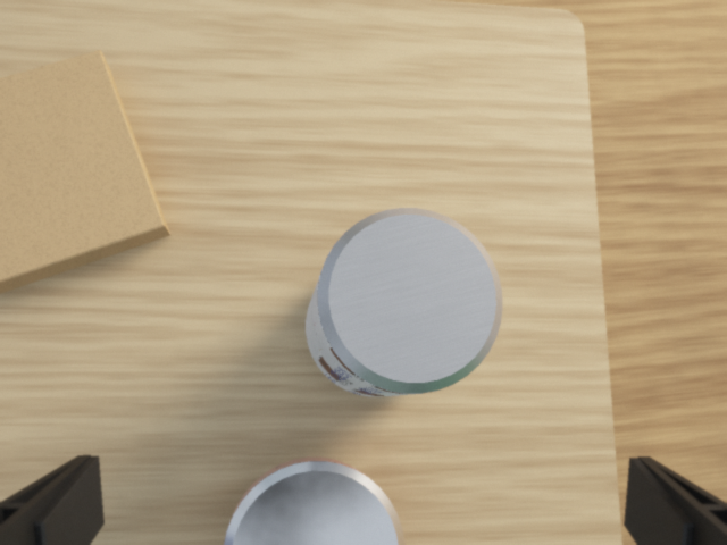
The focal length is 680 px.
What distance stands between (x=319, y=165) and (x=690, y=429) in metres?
0.257

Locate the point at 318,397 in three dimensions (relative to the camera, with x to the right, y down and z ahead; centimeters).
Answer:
(-2.4, 6.6, 36.1)

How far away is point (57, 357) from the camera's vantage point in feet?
1.142

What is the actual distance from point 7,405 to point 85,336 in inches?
1.94

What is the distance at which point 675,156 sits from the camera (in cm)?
41.7

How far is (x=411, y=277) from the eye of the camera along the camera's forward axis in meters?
0.266

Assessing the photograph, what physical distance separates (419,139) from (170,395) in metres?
0.198

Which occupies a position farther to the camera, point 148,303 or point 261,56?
point 261,56

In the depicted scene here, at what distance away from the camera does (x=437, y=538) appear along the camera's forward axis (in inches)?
13.98

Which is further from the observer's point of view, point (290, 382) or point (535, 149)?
point (535, 149)

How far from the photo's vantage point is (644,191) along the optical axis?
0.410 m

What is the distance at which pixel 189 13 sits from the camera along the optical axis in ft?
1.287

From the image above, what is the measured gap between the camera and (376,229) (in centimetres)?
26.8

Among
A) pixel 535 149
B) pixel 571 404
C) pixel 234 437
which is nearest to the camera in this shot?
pixel 234 437

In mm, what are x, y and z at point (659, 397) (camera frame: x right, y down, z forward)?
(167, 71, 387)

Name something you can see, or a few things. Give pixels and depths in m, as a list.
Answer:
- box (69, 173): 0.345 m
- can (403, 304): 0.263 m

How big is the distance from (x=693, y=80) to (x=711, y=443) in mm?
222

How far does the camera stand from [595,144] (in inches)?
16.20
